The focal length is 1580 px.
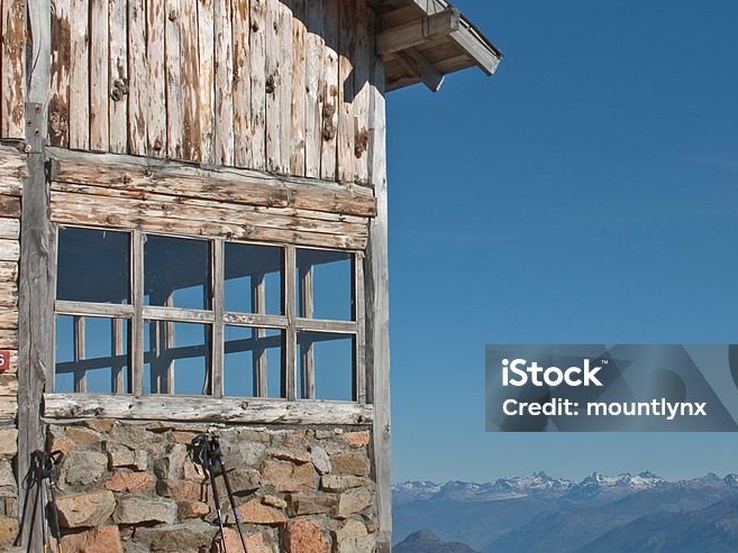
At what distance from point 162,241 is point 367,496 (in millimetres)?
3470

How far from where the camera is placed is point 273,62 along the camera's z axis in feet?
54.9

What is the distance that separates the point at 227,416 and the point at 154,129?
118 inches

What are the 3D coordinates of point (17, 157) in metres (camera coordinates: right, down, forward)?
(-3.32, -1.12, 14.88)

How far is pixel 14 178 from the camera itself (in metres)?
14.8

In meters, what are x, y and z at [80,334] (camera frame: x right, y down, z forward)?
(-2.91, 0.59, 15.94)

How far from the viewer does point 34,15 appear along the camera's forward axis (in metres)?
15.1

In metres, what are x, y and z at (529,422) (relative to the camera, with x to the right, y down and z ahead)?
(2.61, 2.37, 25.72)

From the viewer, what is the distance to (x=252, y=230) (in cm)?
1643

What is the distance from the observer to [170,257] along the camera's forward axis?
16567 mm

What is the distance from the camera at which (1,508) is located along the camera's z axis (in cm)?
1439

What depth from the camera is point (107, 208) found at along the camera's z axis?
15433mm

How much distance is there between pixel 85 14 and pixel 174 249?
2.59 m

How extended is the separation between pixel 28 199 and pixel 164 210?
1.49 m

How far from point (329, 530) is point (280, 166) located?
384 cm

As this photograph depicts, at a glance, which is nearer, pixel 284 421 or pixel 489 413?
pixel 284 421

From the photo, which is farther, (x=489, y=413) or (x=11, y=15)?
(x=489, y=413)

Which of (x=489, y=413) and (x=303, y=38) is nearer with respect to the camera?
(x=303, y=38)

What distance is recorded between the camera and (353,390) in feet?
55.8

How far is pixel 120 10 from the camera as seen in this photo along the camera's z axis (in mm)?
15752

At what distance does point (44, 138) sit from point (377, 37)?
4.29 m
